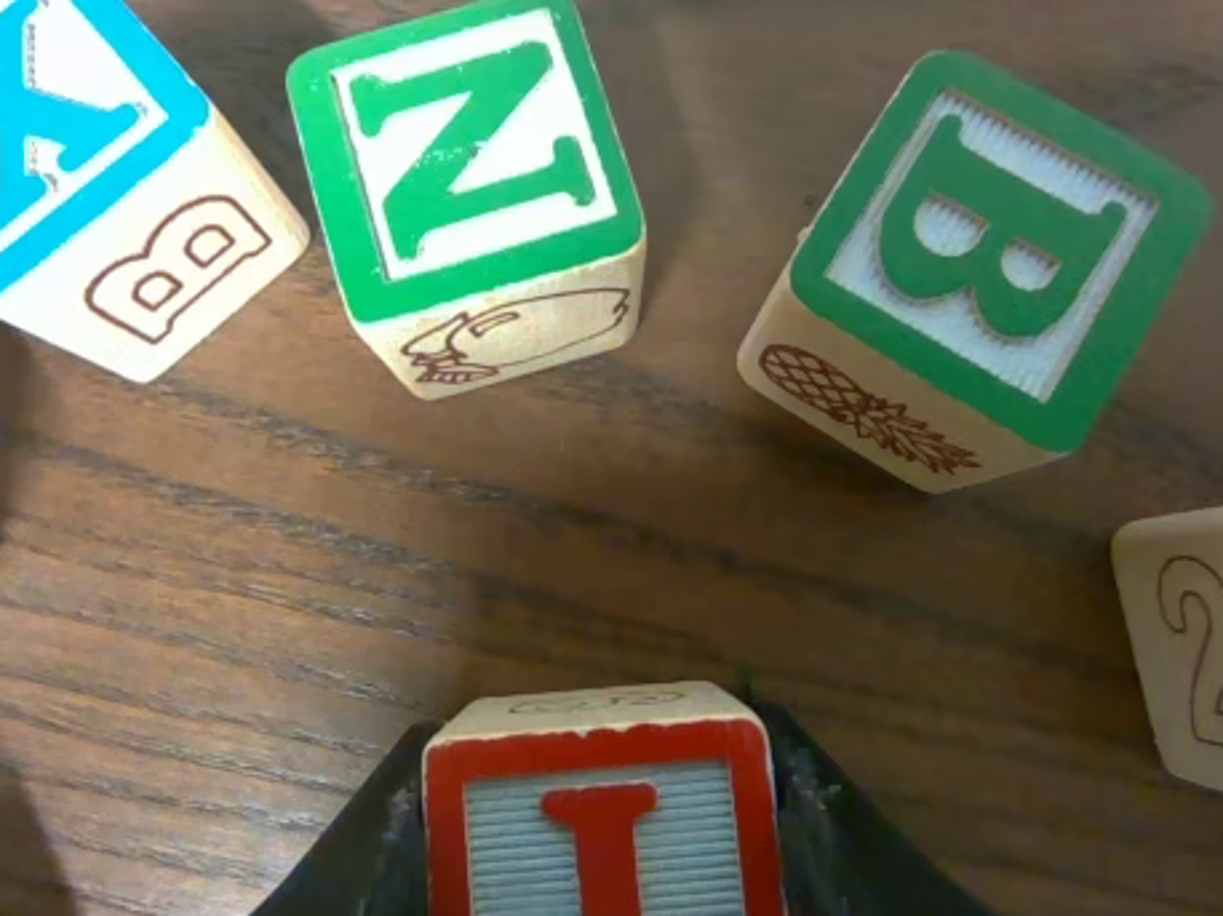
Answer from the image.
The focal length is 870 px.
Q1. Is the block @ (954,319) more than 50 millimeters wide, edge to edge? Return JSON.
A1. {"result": false}

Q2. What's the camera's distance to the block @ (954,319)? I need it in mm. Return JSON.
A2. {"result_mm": 81}

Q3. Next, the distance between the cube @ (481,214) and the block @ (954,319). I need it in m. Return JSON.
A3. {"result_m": 0.046}

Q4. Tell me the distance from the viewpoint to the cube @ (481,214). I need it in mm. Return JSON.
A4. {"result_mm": 84}

